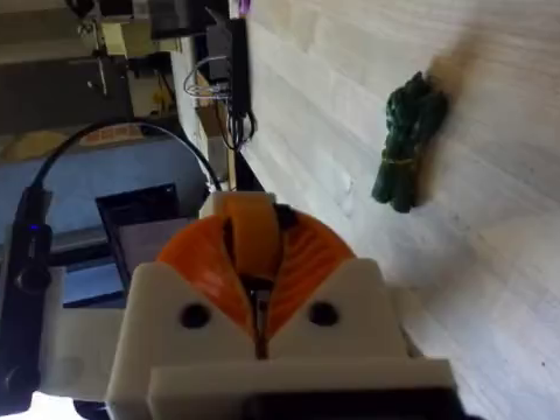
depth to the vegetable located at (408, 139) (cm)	30.2
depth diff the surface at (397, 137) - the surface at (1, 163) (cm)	-264.1
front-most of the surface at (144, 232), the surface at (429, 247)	surface at (429, 247)
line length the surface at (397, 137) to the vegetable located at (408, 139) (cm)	0.8
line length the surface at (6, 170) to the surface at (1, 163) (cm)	9.2
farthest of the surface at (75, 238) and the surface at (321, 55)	surface at (75, 238)
